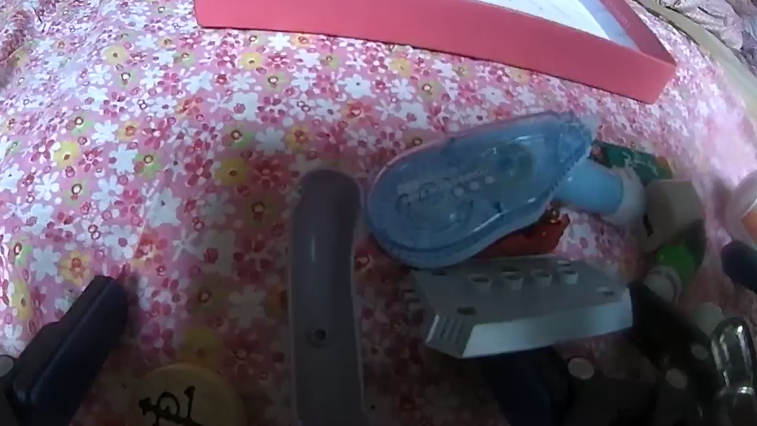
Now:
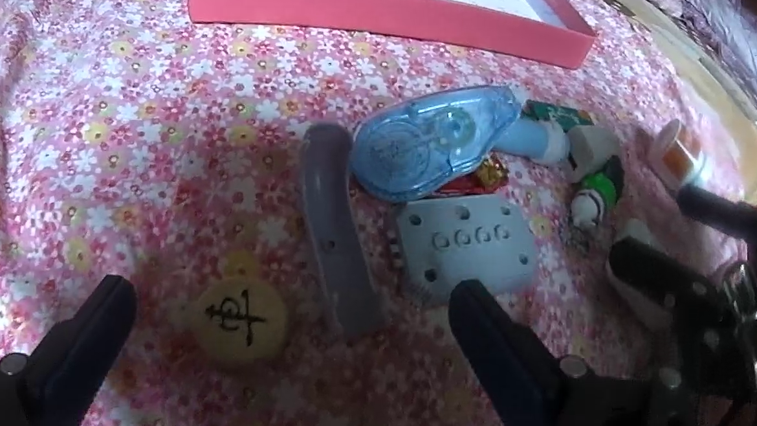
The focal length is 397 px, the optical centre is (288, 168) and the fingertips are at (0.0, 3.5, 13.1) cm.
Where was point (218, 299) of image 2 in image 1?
[156, 392]
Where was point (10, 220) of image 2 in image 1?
out of view
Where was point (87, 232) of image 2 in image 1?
[29, 277]
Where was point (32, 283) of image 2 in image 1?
out of view
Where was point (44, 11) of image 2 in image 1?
[50, 9]
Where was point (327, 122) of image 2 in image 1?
[340, 164]
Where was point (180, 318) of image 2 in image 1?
[119, 397]
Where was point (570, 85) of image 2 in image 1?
[645, 123]
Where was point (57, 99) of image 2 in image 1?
[39, 109]
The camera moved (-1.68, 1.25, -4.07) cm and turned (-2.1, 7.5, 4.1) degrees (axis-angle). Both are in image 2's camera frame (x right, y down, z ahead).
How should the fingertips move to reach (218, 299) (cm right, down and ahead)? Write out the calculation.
Same point in image 1: (156, 392)
Lens distortion: too large to triangulate
Estimated depth ≈ 12.1 cm
Right of the camera ≈ -2.3 cm
Down from the camera ≈ 4.2 cm
From the fingertips = (right, down, depth) − fingertips = (-2.3, 4.2, 12.1) − (0.0, 3.5, 13.1) = (-2.3, 0.7, -1.0) cm
Would the fingertips close on that exact spot? maybe
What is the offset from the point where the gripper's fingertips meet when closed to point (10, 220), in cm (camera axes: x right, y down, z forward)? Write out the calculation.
Same point in image 1: out of view, so can't triangulate
Estimated depth ≈ 13.8 cm
Right of the camera ≈ -11.9 cm
Down from the camera ≈ 2.2 cm
From the fingertips = (right, down, depth) − fingertips = (-11.9, 2.2, 13.8) − (0.0, 3.5, 13.1) = (-11.9, -1.3, 0.7) cm
Would the fingertips close on that exact spot? no
